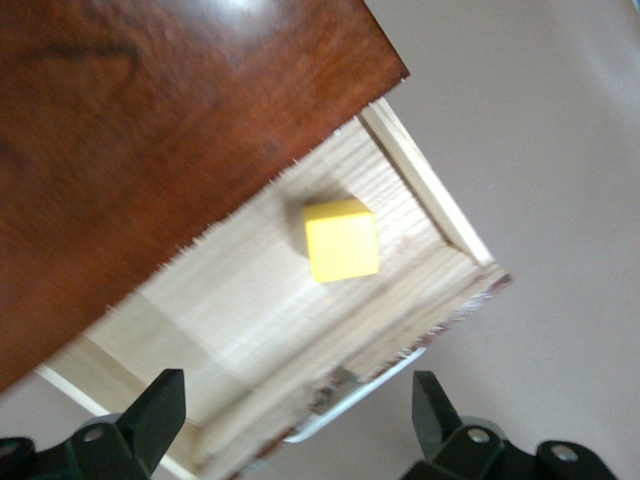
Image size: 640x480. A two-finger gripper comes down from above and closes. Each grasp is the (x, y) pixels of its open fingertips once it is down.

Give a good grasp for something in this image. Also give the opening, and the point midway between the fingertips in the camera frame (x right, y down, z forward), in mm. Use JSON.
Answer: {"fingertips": [[292, 243], [382, 228]], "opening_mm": 73, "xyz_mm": [12, -7, 310]}

